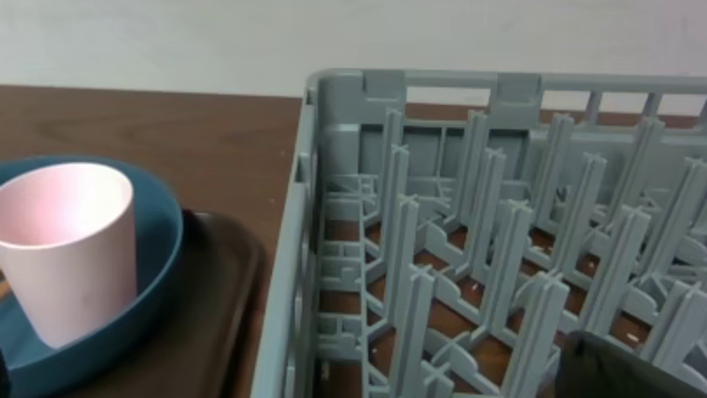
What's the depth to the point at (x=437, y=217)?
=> 16.4 inches.
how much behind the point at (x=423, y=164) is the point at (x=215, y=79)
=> 6.2 inches.
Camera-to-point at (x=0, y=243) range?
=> 9.2 inches.
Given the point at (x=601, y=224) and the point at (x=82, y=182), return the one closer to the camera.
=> The point at (x=82, y=182).
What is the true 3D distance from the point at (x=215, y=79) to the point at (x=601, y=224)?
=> 15.2 inches.
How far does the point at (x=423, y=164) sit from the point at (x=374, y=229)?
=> 2.5 inches.
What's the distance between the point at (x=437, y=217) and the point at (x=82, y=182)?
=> 9.5 inches.
